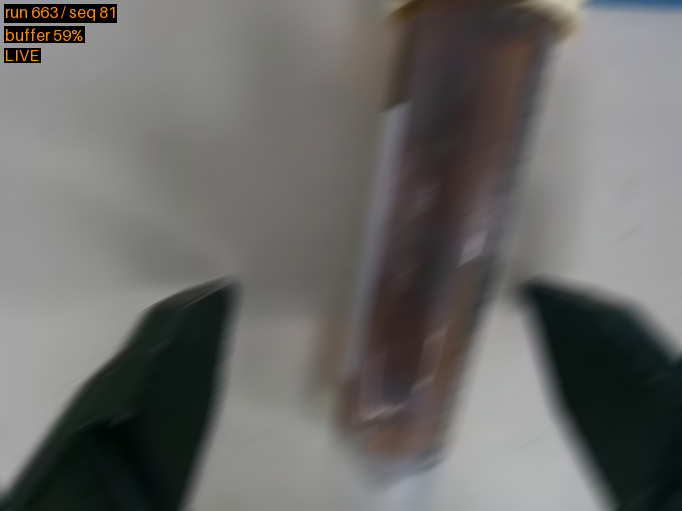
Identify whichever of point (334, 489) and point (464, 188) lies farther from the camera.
point (334, 489)
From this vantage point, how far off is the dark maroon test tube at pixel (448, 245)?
8.3 cm
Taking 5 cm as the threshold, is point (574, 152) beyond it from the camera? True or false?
true
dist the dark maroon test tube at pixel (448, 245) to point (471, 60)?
3.3 cm
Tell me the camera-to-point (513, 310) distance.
10.9 cm
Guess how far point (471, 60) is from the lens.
7.3 cm
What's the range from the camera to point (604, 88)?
9.7 cm
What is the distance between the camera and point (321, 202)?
10.5 cm
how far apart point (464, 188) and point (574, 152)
4.1 cm
